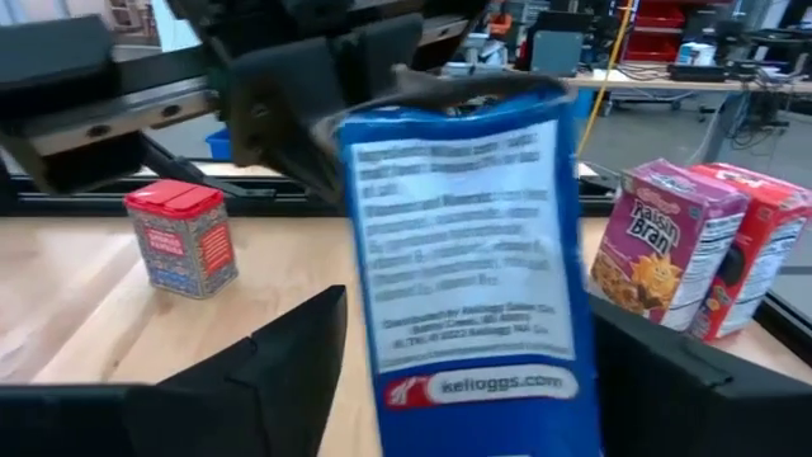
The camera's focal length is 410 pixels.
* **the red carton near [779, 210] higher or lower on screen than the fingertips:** Higher
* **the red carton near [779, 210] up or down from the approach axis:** Down
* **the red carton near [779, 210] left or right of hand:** Right
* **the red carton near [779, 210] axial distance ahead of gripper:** 14.9 cm
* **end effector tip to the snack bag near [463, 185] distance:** 4.8 cm
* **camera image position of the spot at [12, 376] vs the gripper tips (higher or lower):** Lower
